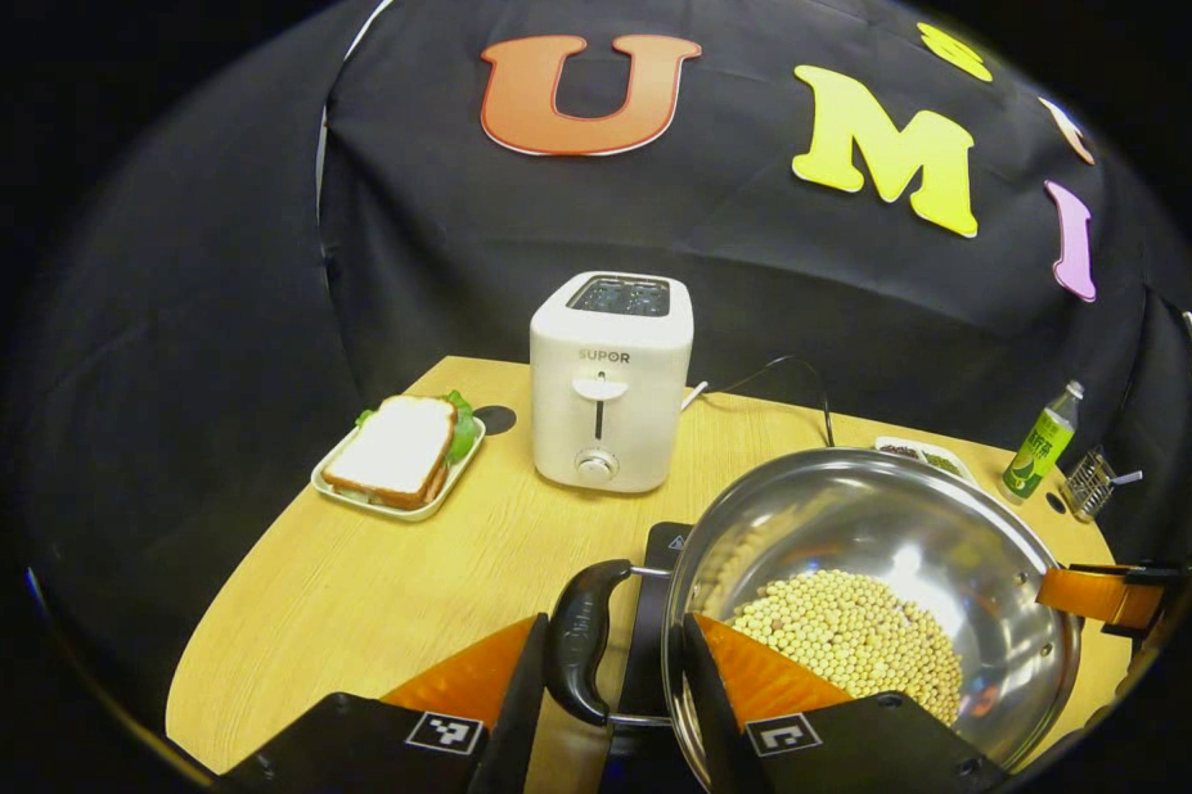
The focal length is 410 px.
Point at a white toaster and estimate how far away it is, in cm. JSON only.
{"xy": [611, 328], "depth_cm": 24.6}
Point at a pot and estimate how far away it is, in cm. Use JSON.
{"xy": [857, 510], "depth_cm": 21.9}
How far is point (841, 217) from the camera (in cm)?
40.6
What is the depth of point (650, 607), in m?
0.207
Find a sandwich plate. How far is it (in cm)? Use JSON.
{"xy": [457, 469], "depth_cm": 31.0}
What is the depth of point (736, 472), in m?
0.368
